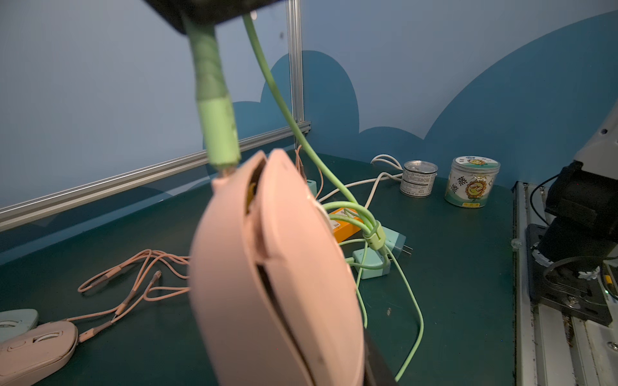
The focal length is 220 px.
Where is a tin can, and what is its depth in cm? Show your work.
Location: (419, 170)
Opposite edges: (415, 196), (422, 160)
Span in the image = √((422 - 415)² + (196 - 160)²) = 37 px
Real span ≈ 8.4 cm
Distance from the camera = focal length × real span / span in the image = 220 × 8.4 / 37 = 49.9 cm
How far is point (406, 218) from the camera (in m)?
0.433
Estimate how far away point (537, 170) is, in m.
0.520
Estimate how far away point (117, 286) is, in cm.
31.5
